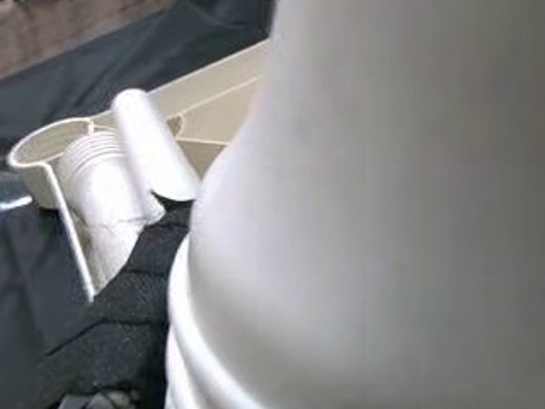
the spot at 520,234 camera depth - 2.1in
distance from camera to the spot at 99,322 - 3.0in
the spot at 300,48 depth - 2.3in
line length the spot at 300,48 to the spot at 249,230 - 0.7in
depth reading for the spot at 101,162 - 15.8in
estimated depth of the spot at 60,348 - 2.9in
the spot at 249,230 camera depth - 2.6in
